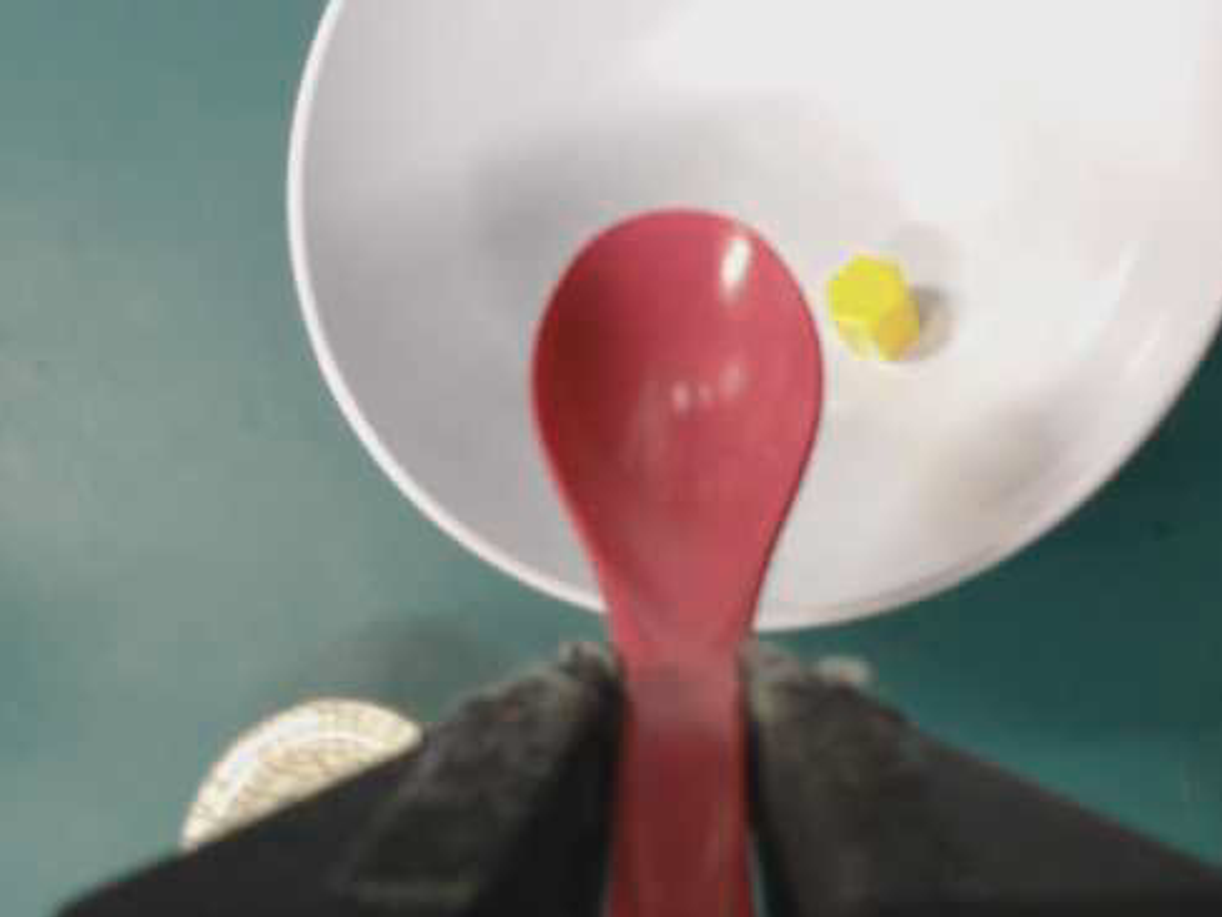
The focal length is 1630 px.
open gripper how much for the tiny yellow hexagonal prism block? Roughly 0.7 inches.
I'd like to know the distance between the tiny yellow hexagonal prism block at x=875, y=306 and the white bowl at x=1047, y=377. Roughly 1.3 inches.
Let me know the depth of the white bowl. Roughly 11.1 inches.
